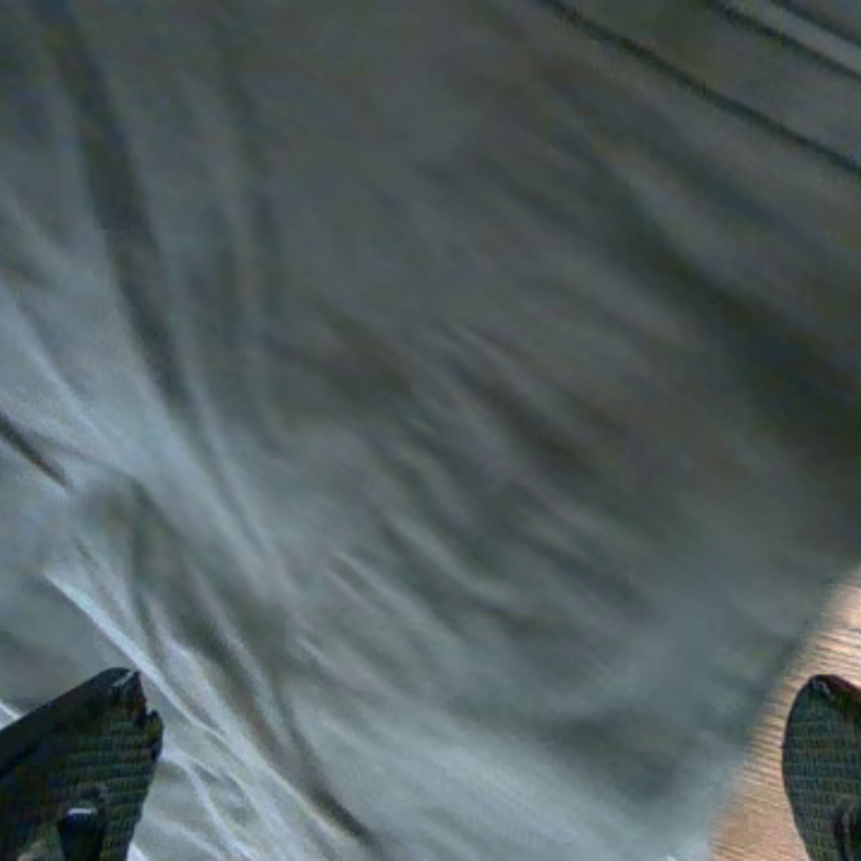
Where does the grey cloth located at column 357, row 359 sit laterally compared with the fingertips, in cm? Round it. 2 cm to the left
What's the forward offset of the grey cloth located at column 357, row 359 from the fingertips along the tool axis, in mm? about 62 mm
